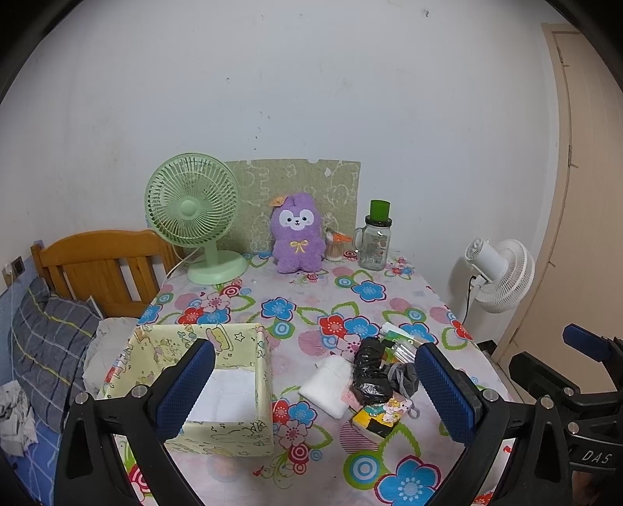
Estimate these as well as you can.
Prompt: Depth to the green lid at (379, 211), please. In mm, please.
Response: 583 millimeters

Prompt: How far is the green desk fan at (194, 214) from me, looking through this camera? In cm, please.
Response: 43.8 centimeters

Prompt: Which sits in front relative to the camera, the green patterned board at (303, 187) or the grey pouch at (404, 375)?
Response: the grey pouch

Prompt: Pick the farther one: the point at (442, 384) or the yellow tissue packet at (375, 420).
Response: the yellow tissue packet at (375, 420)

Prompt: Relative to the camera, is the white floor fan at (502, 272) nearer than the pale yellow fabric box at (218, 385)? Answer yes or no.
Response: no

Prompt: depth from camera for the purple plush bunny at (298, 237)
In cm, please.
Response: 60.7 centimeters

